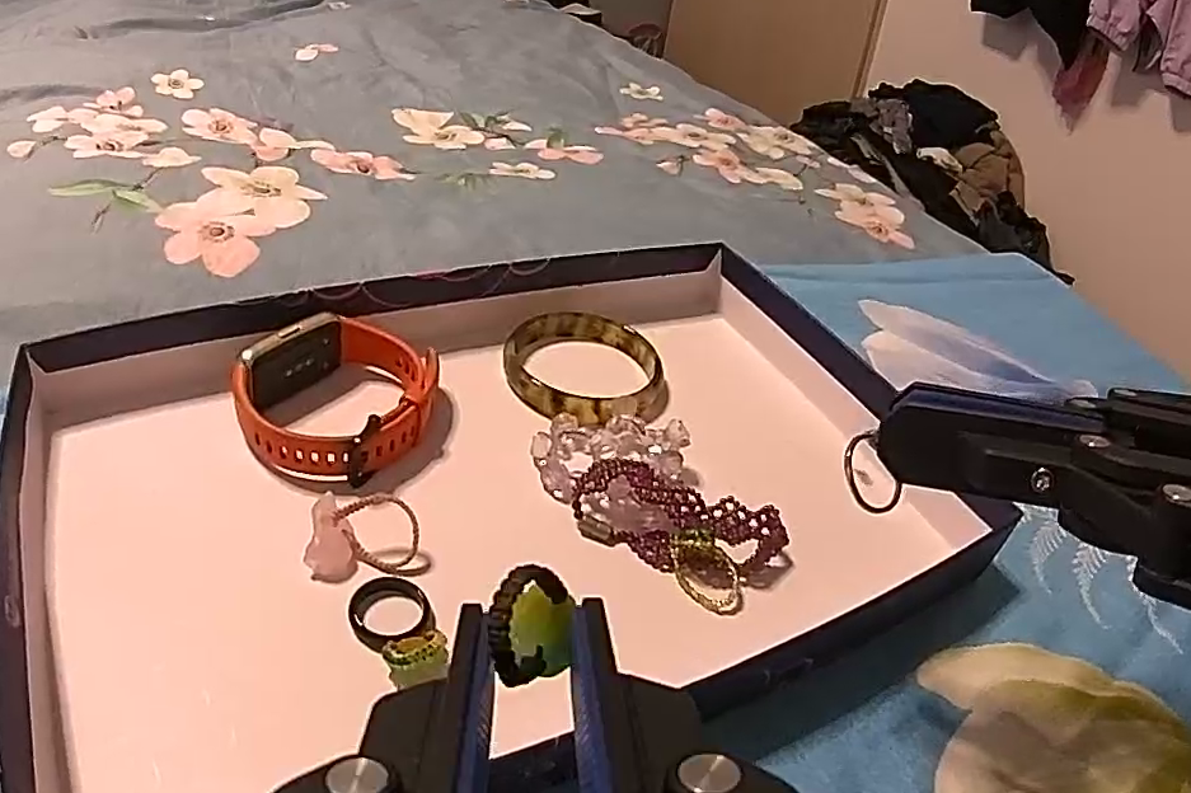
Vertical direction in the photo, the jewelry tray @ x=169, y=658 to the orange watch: up.
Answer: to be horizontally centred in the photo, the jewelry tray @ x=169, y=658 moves right.
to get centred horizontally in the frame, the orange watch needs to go right.
